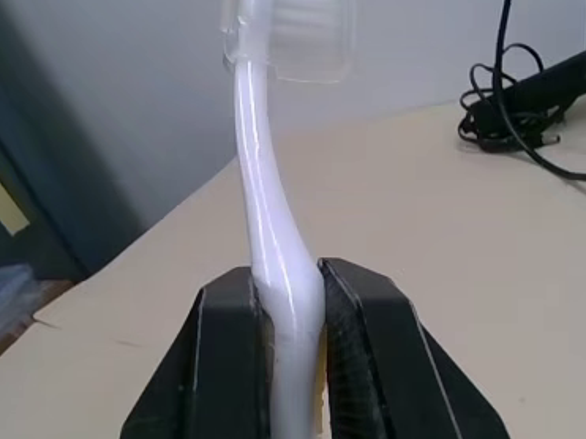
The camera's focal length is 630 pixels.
Not the pixel distance, the real one: how far is the point at <383, 401> from the point at <155, 0>, in cm? Number only.
84.2
How far does the point at <221, 315> lie from the point of view of this shot, in cm? Number only.
7.6
How far from the camera would you say the point at <383, 401> is, in cm? Number only.
6.4
Work out how far the point at <387, 315> is from the camera's viewpoint. Use cm. Number only.
7.6
